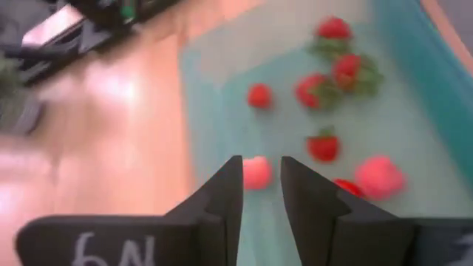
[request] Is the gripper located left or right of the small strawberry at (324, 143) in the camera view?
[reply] left
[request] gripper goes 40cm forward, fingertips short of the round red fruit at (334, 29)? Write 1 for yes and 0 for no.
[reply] 0
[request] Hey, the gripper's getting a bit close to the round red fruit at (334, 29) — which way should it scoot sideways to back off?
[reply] left
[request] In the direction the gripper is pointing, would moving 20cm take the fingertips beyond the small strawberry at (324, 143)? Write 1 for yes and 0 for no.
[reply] 1
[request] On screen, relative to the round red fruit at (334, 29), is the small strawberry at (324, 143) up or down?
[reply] down
